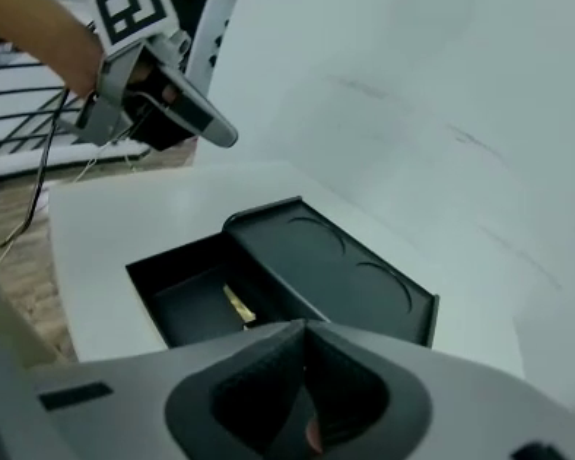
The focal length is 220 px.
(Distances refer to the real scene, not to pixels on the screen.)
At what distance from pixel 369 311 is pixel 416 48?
57.6 cm

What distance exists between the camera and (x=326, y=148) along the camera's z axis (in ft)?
1.98

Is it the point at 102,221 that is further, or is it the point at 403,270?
the point at 403,270

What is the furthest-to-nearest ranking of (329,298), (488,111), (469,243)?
(469,243) > (488,111) > (329,298)

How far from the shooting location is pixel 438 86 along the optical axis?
0.37 metres

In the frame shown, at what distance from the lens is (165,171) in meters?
0.41

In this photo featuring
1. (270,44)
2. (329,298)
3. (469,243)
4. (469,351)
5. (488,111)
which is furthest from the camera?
(270,44)

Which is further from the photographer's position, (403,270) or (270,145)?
(270,145)

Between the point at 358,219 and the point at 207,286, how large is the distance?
0.40 m

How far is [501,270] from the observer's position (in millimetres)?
385

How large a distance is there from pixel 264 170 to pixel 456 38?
579mm

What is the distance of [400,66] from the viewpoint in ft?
1.34

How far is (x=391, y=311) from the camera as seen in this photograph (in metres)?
0.22

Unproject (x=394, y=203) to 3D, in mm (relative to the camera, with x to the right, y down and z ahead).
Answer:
(272, -65, 519)

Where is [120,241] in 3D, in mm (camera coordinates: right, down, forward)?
(-219, 18, 256)

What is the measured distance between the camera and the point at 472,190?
393mm

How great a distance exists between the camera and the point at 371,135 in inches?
20.07

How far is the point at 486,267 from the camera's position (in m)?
0.41

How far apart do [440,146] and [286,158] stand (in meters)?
0.46

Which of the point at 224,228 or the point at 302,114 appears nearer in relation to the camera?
the point at 224,228

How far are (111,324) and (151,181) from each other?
0.912ft

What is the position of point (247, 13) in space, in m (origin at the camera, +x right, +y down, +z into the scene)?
(-0.178, -0.849, 0.645)

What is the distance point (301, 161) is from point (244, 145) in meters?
0.28
